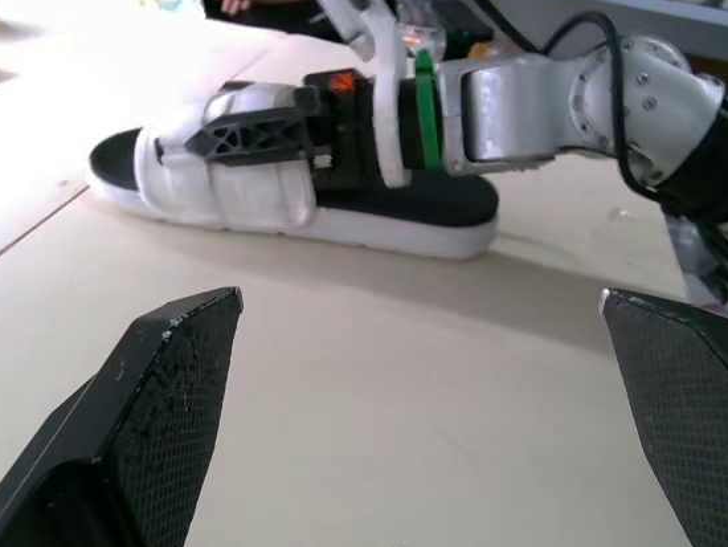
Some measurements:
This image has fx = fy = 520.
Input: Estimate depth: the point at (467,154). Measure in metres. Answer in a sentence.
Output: In camera coordinates, the point at (467,154) has a depth of 0.246 m.
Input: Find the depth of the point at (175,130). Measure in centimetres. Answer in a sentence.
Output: The distance from the camera to the point at (175,130) is 26.0 cm.
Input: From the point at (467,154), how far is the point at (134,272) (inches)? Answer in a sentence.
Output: The real-world distance between the point at (467,154) and the point at (134,272) is approximately 6.8 in.
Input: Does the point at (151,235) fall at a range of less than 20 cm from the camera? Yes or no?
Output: No.
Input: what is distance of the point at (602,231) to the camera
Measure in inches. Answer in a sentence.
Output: Seen from the camera, the point at (602,231) lies at a depth of 13.1 in.
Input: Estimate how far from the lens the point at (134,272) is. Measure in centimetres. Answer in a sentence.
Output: The point at (134,272) appears at a camera distance of 25.7 cm.
